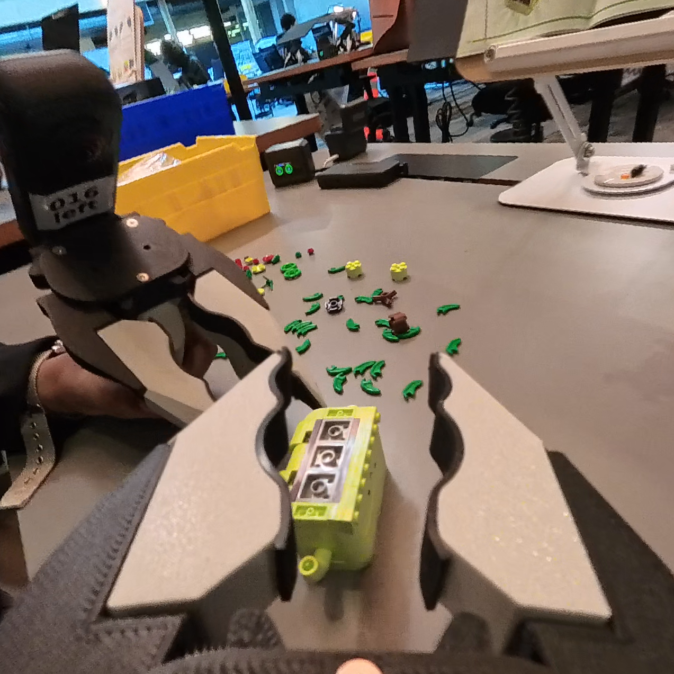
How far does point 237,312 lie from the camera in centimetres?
23.8

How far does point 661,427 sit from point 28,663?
25.1 cm

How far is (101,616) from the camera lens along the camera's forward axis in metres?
0.058

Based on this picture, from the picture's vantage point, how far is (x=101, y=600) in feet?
0.197

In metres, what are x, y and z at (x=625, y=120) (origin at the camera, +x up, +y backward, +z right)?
(1.311, -2.760, 1.814)

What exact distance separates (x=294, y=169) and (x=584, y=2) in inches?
20.21

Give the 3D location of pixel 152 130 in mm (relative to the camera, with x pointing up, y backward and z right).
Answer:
(391, -928, -356)

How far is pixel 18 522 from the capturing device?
26.6 cm

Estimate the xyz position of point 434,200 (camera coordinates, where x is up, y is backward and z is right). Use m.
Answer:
(0.170, -0.576, 0.130)

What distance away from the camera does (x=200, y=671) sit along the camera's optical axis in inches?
1.85

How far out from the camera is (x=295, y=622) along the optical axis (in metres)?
0.163

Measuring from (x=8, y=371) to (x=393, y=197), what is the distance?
0.488 m

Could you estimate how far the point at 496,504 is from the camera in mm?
73

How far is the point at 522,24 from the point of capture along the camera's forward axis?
410 mm

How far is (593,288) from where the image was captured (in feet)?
1.040

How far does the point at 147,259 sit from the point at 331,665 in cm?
23.3

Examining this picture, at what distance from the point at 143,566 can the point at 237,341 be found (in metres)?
0.180
